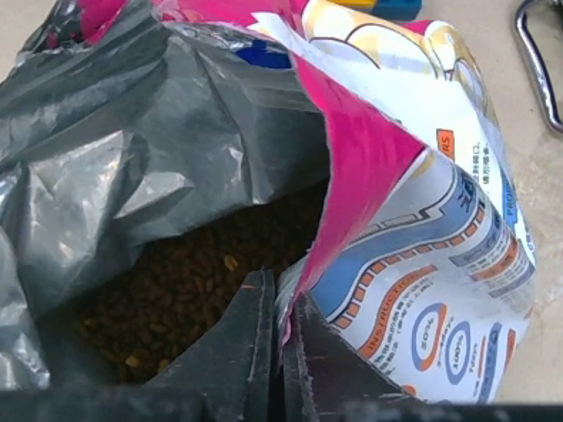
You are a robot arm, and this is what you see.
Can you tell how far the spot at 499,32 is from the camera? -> 447 millimeters
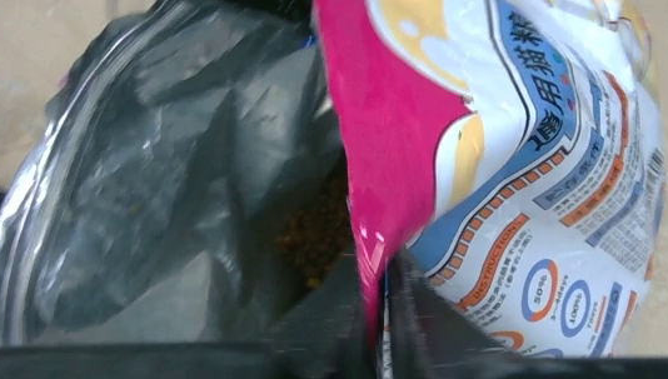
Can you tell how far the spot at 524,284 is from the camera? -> 155 millimeters
